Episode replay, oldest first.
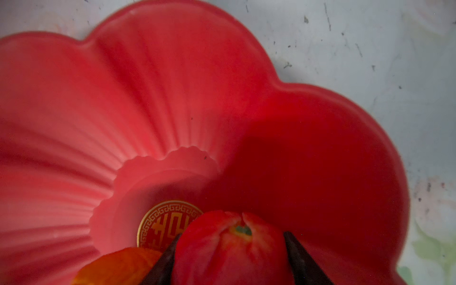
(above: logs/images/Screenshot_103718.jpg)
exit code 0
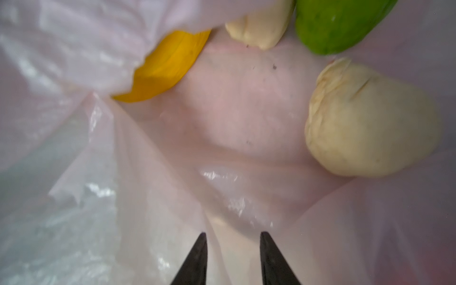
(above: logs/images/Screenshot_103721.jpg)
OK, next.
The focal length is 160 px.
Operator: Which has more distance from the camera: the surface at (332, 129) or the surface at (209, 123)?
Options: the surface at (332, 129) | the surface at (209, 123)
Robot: the surface at (209, 123)
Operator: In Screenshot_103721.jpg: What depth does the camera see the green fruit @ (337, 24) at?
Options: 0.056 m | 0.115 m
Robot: 0.115 m
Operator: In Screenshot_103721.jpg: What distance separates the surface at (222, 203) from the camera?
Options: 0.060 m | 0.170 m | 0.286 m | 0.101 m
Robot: 0.170 m
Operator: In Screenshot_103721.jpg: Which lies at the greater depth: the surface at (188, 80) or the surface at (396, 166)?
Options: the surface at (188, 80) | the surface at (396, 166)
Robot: the surface at (188, 80)
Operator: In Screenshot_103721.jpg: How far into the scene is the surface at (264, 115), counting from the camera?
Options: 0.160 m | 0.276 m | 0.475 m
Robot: 0.160 m
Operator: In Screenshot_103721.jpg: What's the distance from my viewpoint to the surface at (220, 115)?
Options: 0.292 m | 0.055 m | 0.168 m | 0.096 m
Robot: 0.168 m
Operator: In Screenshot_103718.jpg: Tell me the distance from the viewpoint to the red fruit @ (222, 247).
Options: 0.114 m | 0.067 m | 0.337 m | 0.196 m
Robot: 0.067 m
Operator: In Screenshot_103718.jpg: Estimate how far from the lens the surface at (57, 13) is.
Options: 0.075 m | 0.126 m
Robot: 0.126 m
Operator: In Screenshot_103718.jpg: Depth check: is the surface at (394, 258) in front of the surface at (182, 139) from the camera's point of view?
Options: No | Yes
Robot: Yes
